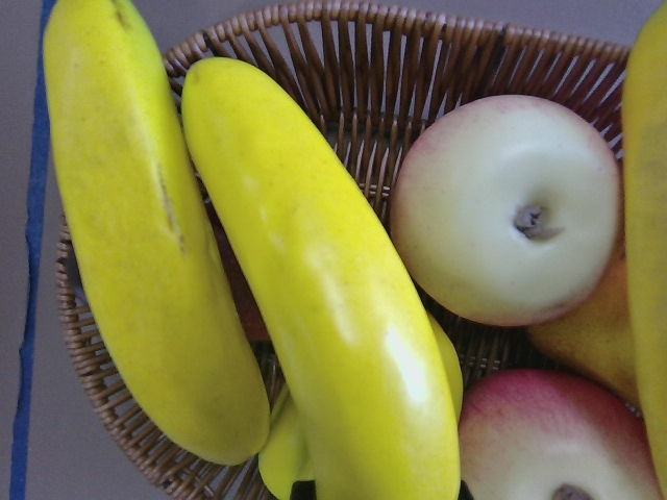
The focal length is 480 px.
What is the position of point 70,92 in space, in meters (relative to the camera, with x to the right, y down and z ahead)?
(-0.078, -0.046, 0.142)

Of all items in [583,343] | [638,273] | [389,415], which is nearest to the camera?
[389,415]

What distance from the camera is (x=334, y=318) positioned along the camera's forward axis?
0.110 m

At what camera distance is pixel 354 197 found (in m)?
0.125

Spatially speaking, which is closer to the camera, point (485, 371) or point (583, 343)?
point (583, 343)

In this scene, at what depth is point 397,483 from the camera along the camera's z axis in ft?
0.358

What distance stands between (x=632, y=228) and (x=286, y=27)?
5.29 inches

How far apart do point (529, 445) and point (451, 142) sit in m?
0.107

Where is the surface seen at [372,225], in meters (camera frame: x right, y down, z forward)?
(0.010, -0.006, 0.123)

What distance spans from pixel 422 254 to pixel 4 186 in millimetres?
224

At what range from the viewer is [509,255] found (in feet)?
0.482

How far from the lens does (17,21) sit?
9.22 inches

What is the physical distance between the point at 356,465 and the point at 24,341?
23.3 centimetres

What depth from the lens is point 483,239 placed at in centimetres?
14.7

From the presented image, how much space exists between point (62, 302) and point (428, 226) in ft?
0.532

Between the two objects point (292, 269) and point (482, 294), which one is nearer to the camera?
point (292, 269)

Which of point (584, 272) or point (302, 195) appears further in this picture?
point (584, 272)

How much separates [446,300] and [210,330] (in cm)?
7.7

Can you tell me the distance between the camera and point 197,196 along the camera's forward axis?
5.79 inches

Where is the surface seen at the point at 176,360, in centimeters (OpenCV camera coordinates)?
(-4.8, 3.4, 14.6)

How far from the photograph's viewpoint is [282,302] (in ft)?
0.380

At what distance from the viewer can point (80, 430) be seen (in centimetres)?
26.9

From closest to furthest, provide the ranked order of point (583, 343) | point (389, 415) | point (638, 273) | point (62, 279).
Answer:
point (389, 415)
point (638, 273)
point (583, 343)
point (62, 279)
